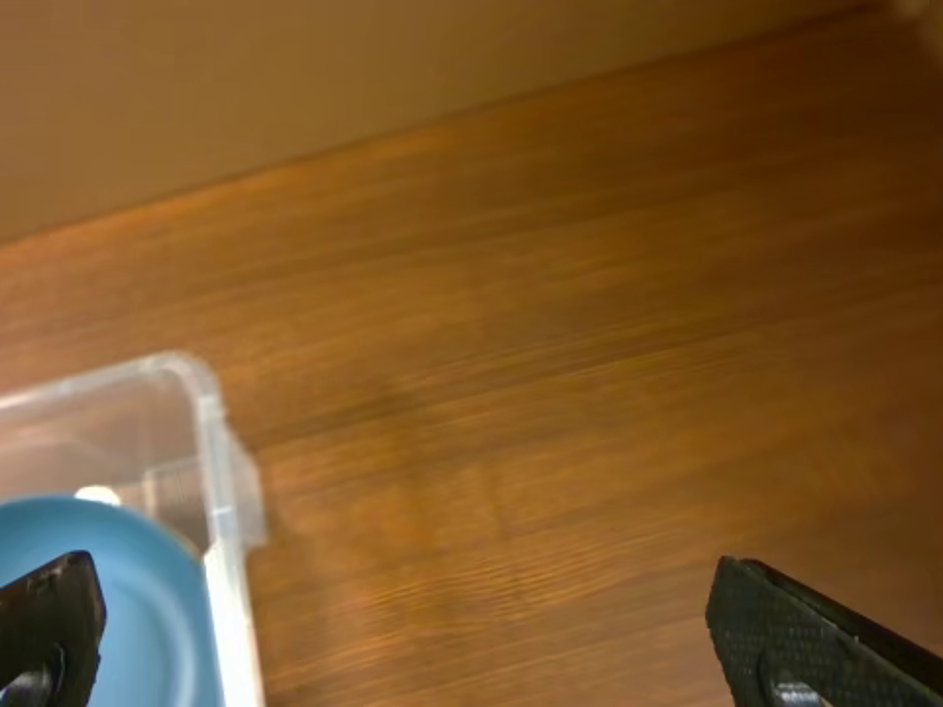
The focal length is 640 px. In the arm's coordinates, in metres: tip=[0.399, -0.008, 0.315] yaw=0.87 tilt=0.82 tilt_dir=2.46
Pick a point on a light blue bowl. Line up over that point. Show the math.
Light blue bowl: at (158, 664)
Where the gripper would land: (434, 609)
Gap right in the picture ≈ -0.161 m
Gap up in the picture ≈ -0.031 m
Picture right, in the arm's axes = (cos(yaw), sin(yaw)) = (cos(0.87), sin(0.87)) = (0.645, 0.764)
Picture up, in the arm's axes = (-sin(yaw), cos(yaw)) = (-0.764, 0.645)
Move = gap right × picture right + gap up × picture up = -0.161 × (0.645, 0.764) + (-0.031) × (-0.764, 0.645) = (-0.080, -0.143) m
New position = tip + move = (0.399, -0.008) + (-0.080, -0.143) = (0.319, -0.151) m
Distance to move = √((-0.080)² + (-0.143)²) = 0.164 m
Lined up already (within 0.02 m)? 0.164 ≥ 0.02, so no
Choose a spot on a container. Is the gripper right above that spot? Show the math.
Container: at (114, 435)
Where the gripper would land: (434, 609)
Gap right in the picture ≈ -0.183 m
Gap up in the picture ≈ 0.091 m
Picture right, in the arm's axes = (cos(yaw), sin(yaw)) = (cos(0.87), sin(0.87)) = (0.645, 0.764)
Picture up, in the arm's axes = (-sin(yaw), cos(yaw)) = (-0.764, 0.645)
Move = gap right × picture right + gap up × picture up = -0.183 × (0.645, 0.764) + 0.091 × (-0.764, 0.645) = (-0.188, -0.081) m
New position = tip + move = (0.399, -0.008) + (-0.188, -0.081) = (0.211, -0.089) m
Distance to move = √((-0.188)² + (-0.081)²) = 0.205 m
Lined up (within 0.02 m)? 0.205 ≥ 0.02, so no
